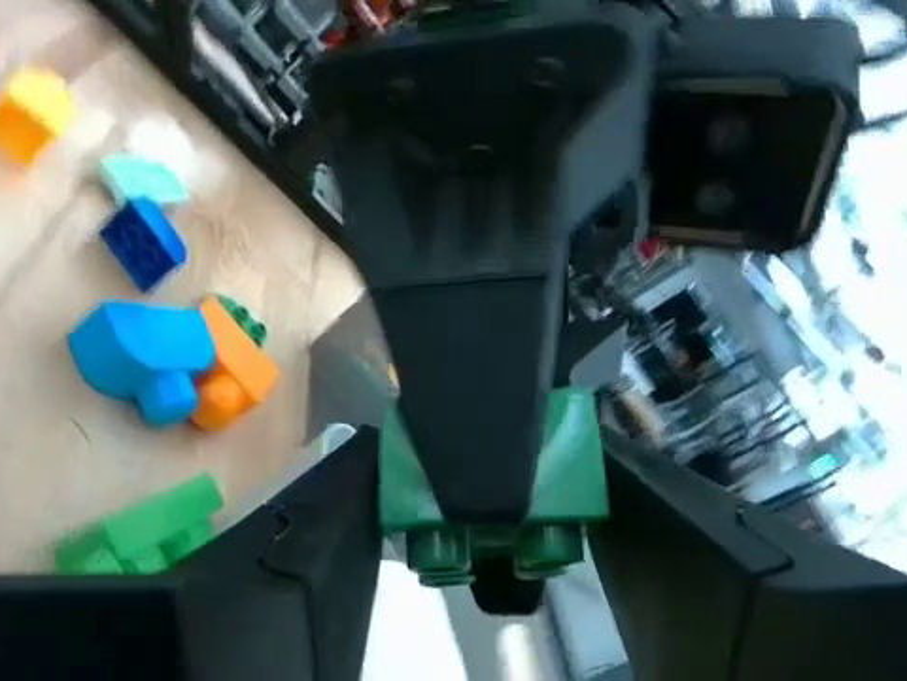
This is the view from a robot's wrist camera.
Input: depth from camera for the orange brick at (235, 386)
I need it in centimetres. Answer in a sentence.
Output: The orange brick at (235, 386) lies at roughly 33.8 cm from the camera.
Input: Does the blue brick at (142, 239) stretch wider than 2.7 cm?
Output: Yes.
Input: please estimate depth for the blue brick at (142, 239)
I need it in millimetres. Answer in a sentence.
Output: The blue brick at (142, 239) lies at roughly 354 mm from the camera.
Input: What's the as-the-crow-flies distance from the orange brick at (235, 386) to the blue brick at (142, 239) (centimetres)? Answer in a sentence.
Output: The orange brick at (235, 386) and the blue brick at (142, 239) are 10.5 cm apart.
